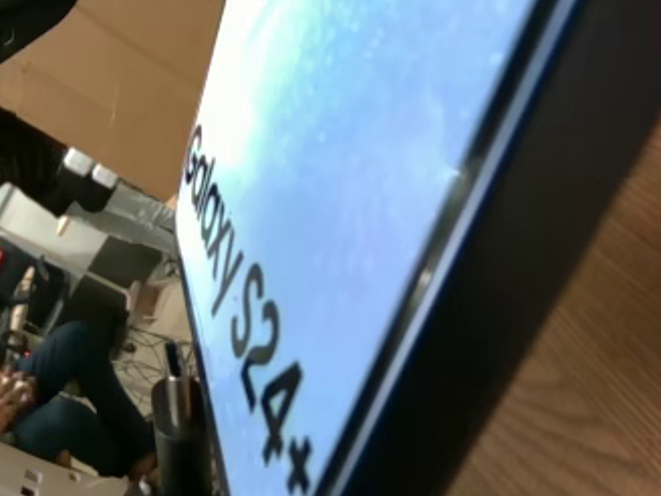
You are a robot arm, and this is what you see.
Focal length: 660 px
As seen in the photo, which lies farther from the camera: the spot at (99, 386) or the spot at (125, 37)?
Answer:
The spot at (99, 386), by depth.
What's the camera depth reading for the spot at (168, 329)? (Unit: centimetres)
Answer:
About 313.0 cm.
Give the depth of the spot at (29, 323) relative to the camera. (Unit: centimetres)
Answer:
237.6 cm from the camera.
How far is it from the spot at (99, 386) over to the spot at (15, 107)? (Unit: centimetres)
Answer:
Close to 127.7 cm.
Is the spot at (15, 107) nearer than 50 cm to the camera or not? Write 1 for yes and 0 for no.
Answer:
0
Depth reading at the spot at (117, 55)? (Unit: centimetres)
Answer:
It's 73.9 cm away.
